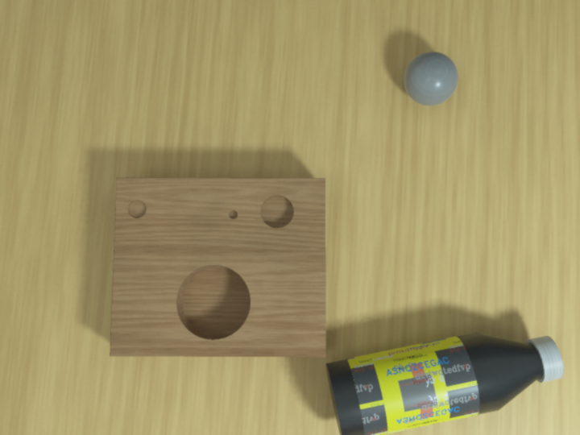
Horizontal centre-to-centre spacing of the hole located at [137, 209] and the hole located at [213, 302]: 0.08 metres
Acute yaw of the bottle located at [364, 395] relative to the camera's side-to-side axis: 11 degrees
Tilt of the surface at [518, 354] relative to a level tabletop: 39 degrees
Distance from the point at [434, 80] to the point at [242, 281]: 0.20 metres
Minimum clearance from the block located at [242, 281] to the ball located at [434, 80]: 0.09 metres
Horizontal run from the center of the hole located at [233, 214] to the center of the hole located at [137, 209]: 0.07 metres
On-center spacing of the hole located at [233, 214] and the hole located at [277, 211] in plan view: 0.03 metres
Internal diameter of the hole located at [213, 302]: 0.05 metres
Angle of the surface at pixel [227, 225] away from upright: 90 degrees
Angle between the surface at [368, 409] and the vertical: 81 degrees
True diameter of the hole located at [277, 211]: 0.02 metres
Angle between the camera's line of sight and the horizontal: 83 degrees
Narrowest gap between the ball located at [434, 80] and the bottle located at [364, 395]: 0.17 metres
